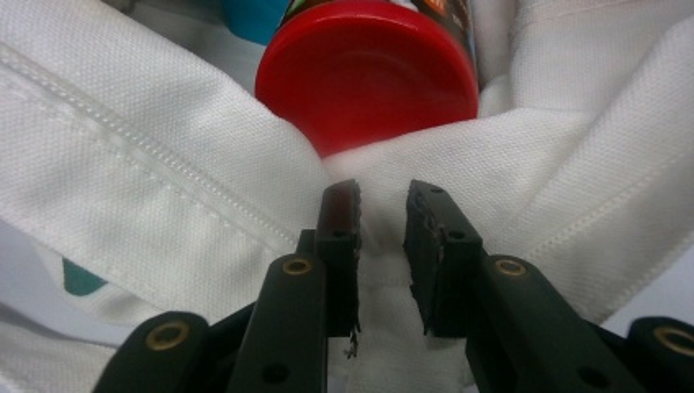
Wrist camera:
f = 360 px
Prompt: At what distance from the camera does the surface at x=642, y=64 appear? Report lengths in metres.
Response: 0.084 m.

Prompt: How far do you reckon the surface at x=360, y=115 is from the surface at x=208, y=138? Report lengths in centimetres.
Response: 4.5 cm.

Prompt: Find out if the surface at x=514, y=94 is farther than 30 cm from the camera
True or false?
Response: False.

